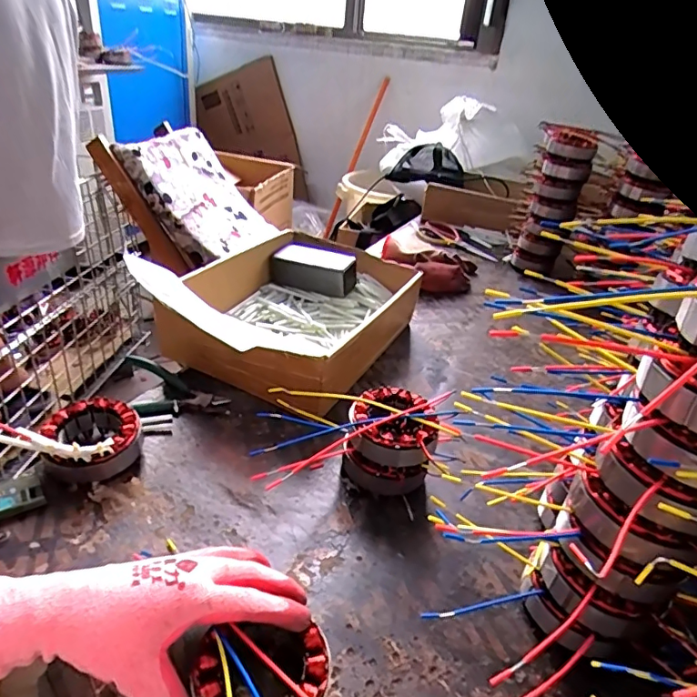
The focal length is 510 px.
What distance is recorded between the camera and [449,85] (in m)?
1.813

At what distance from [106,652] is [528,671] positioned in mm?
292

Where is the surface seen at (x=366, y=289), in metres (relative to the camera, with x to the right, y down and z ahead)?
(0.027, -0.091, 0.788)

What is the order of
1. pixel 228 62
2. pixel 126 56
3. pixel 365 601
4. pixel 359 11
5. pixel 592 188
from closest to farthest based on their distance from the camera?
1. pixel 365 601
2. pixel 592 188
3. pixel 126 56
4. pixel 359 11
5. pixel 228 62

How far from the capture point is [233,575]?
0.342 metres

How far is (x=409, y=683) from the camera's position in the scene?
0.361m

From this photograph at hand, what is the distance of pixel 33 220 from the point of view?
2.634ft

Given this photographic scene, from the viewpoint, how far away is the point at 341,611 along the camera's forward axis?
0.399m

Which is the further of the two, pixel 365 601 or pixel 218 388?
pixel 218 388

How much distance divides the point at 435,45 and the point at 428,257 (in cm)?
125.6

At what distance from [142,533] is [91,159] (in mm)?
1083

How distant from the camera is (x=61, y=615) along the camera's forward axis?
0.289 m

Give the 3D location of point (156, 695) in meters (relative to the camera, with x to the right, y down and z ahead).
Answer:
(-0.112, 0.204, 0.300)

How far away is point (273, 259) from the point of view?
79.4 cm

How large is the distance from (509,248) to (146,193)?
2.745ft

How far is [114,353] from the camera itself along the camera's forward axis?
141.0 cm

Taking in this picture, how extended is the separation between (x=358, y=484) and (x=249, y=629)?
0.614 ft

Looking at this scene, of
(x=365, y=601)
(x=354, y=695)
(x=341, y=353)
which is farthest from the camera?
(x=341, y=353)

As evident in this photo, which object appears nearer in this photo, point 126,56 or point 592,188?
point 592,188

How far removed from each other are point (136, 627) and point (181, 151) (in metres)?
1.228

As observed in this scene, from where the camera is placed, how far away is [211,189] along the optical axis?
132.9 cm

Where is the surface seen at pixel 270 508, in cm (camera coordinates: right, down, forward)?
(-7.2, 14.9, 47.5)
